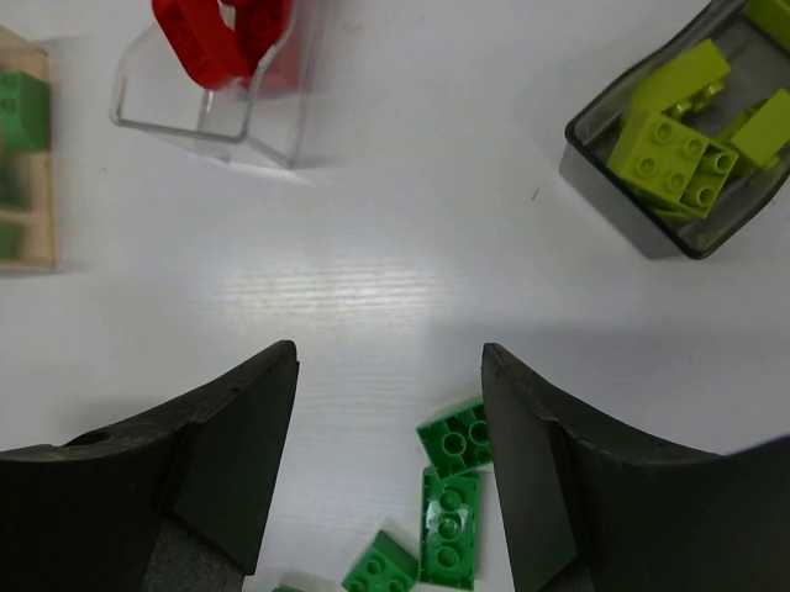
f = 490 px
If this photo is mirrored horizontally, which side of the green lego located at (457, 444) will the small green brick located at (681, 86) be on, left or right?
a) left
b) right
a
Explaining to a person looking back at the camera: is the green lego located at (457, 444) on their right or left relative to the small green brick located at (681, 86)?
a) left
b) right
b
